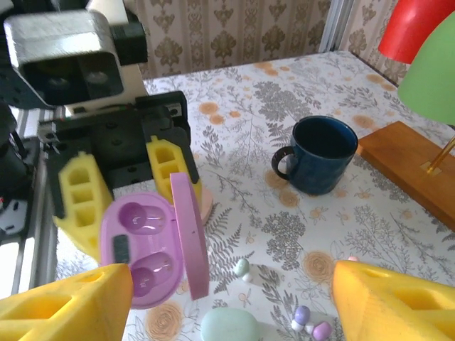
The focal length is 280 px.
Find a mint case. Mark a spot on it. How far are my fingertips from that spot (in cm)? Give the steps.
Where the fingertips would meet: pixel (233, 275), depth: about 9.3 cm
Mint case: pixel (228, 325), depth: about 27.5 cm
Ahead = object depth - fingertip depth = 27.5 - 9.3 = 18.2 cm
Right of the fingertips: about -0.2 cm
Down from the fingertips: about 11.9 cm
Distance = sqrt(ahead^2 + right^2 + down^2) = sqrt(18.2^2 + (-0.2)^2 + 11.9^2) = 21.7 cm
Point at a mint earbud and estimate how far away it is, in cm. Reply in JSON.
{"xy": [242, 268], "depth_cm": 32.8}
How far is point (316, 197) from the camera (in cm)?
41.6
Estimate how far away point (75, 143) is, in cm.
16.7
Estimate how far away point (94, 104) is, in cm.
18.0
